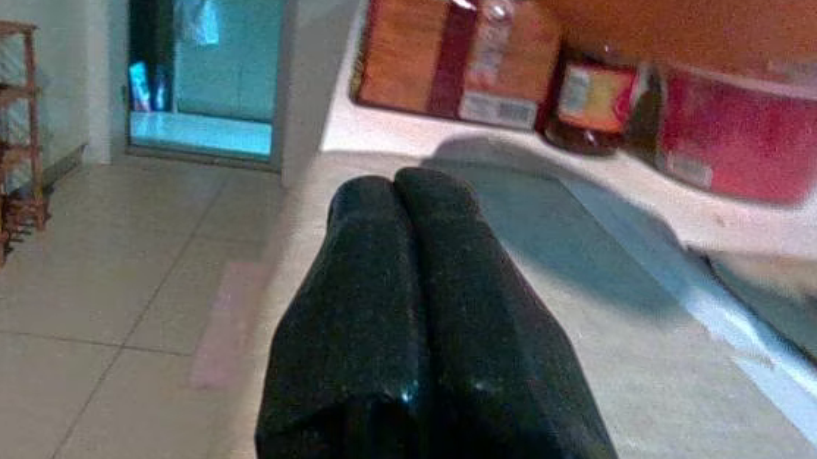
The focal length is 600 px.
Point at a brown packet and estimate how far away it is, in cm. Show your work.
Location: (443, 59)
Endpoints: (363, 32), (551, 66)
Apparent size = sqrt((551 - 363)^2 + (66 - 32)^2) = 191 px
Actual size ≈ 16.2 cm
Distance from the camera = focal length * actual size / apparent size = 600 * 16.2 / 191 = 50.9 cm
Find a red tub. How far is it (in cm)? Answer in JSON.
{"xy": [744, 131], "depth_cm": 40.9}
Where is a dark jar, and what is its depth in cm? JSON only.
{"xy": [590, 101], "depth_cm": 46.8}
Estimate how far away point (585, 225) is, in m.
0.348
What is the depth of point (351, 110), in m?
0.521
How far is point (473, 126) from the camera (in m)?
0.528
